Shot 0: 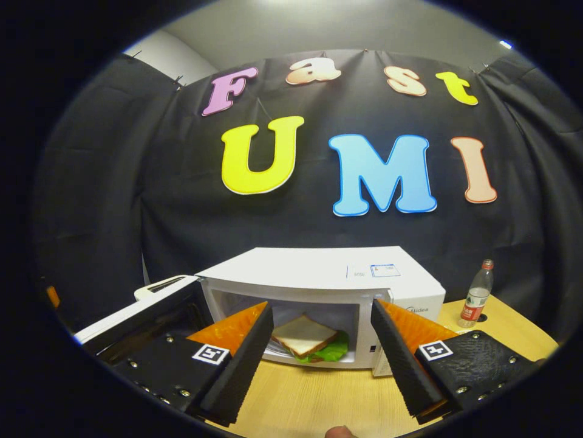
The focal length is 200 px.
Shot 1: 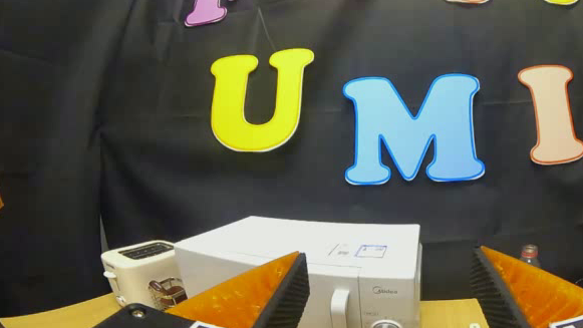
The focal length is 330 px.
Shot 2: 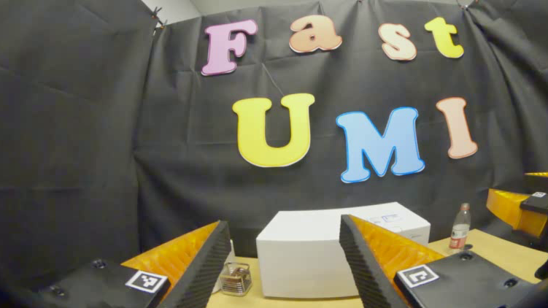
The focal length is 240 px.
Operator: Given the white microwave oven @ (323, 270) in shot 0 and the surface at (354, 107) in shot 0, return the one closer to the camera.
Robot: white microwave oven @ (323, 270) in shot 0
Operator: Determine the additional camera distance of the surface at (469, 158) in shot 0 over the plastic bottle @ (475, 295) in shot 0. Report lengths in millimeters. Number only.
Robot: 172
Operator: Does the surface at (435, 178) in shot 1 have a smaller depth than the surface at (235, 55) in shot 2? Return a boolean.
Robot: True
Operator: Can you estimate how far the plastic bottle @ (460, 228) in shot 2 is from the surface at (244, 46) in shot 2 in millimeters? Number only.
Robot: 1307
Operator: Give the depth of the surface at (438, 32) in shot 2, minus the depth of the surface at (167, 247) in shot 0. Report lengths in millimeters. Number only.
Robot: 167
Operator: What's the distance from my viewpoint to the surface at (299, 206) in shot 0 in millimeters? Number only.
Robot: 603
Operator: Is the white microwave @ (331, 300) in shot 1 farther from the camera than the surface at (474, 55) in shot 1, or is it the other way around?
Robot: surface at (474, 55) in shot 1
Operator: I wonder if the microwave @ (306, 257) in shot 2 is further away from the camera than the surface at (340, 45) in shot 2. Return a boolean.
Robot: False
